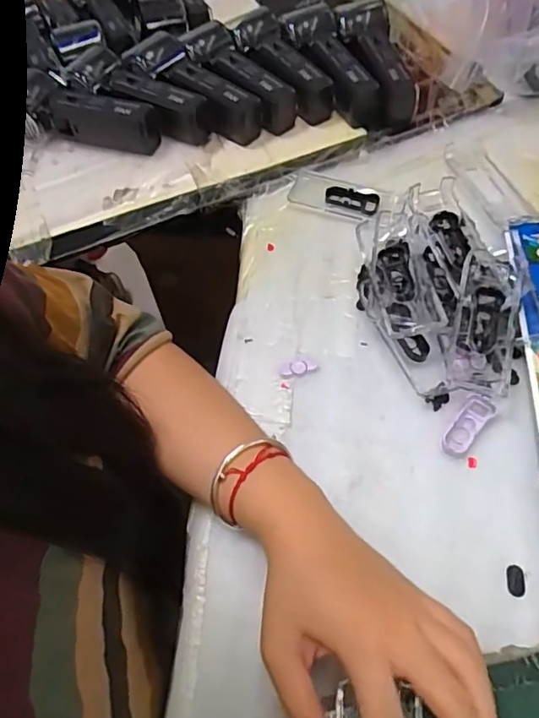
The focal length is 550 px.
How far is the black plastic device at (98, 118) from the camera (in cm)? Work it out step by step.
Edges: (50, 113), (160, 132)
Real size ≈ 11.0 cm
Size in the image = √((160 − 50)² + (132 − 113)²) = 112 px
Depth = focal length × real size / size in the image = 550 × 11.0 / 112 = 54.0 cm
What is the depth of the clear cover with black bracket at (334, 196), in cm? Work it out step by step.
Edges: (294, 180), (389, 207)
Real size ≈ 9.0 cm
Size in the image = √((389 − 294)² + (207 − 180)²) = 99 px
Depth = focal length × real size / size in the image = 550 × 9.0 / 99 = 50.0 cm
